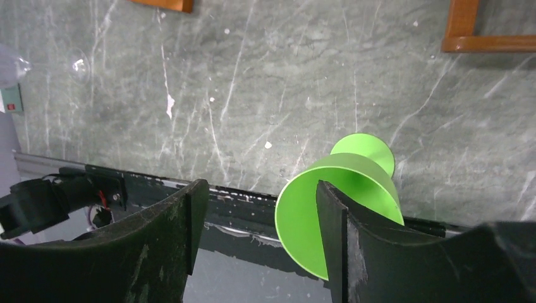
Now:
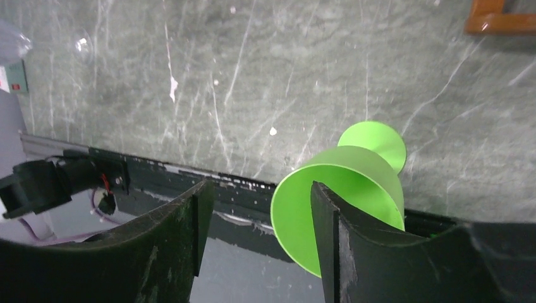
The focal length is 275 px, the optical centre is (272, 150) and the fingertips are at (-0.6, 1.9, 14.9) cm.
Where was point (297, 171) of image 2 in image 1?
[298, 176]
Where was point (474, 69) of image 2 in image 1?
[452, 83]
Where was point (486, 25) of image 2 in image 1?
[460, 45]
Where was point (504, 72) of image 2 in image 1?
[479, 86]
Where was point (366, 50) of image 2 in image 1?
[354, 68]
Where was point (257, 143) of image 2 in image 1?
[253, 157]
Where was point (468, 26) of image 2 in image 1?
[444, 45]
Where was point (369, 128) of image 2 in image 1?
[360, 139]
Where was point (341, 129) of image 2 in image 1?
[332, 141]
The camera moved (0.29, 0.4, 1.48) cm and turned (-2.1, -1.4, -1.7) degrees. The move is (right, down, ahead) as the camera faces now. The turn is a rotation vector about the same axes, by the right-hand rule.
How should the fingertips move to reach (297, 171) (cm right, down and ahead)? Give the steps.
In image 1: (298, 176)
Lens distortion: small
With the camera's turn undone = (298, 176) rotated by (2.1, 1.4, 1.7) degrees = (304, 167)
Shift in x = 304 − 297 = 7 px, too small to triangulate
Depth ≈ 18.7 cm
Right of the camera = (x − centre x) × depth ÷ focal length = (297 − 272) × 18.7 ÷ 275 = 1.7 cm
Down from the camera = (y − centre y) × depth ÷ focal length = (171 − 150) × 18.7 ÷ 275 = 1.4 cm
From the fingertips = (right, down, depth) − fingertips = (1.7, 1.4, 18.7) − (-0.6, 1.9, 14.9) = (2.3, -0.5, 3.8) cm
Would closing now pinch that exact spot? no
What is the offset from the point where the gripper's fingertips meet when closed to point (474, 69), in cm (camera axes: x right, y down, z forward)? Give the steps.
In image 1: (452, 83)
Lens distortion: small
With the camera's turn undone = (452, 83) rotated by (2.1, 1.4, 1.7) degrees = (466, 77)
Shift in x = 466 − 474 = -8 px, too small to triangulate
Depth ≈ 24.8 cm
Right of the camera ≈ 18.4 cm
Down from the camera ≈ -7.4 cm
From the fingertips = (right, down, depth) − fingertips = (18.4, -7.4, 24.8) − (-0.6, 1.9, 14.9) = (19.0, -9.3, 9.9) cm
Would closing now pinch that exact spot? no
